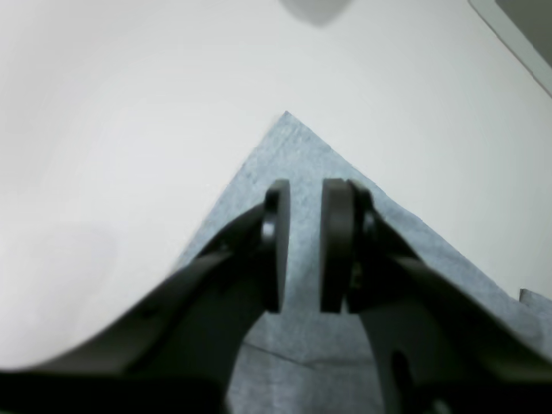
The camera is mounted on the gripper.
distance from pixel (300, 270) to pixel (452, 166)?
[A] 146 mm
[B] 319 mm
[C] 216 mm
C
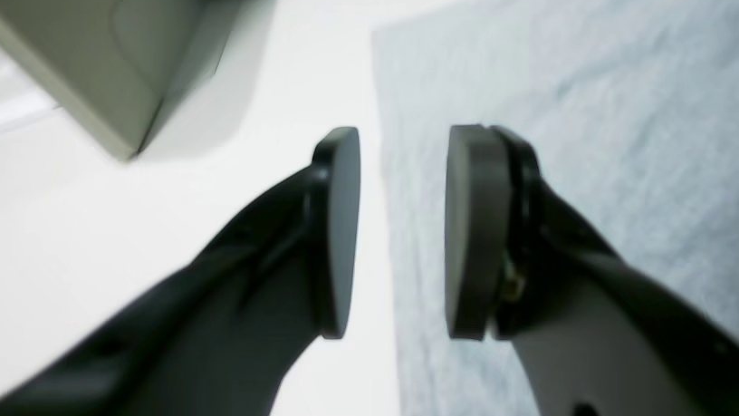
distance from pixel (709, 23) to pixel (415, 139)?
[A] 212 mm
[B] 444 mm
A
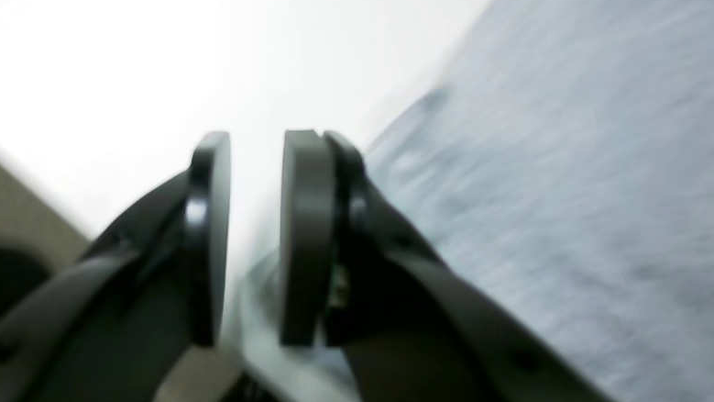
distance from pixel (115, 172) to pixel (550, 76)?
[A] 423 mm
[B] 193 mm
B
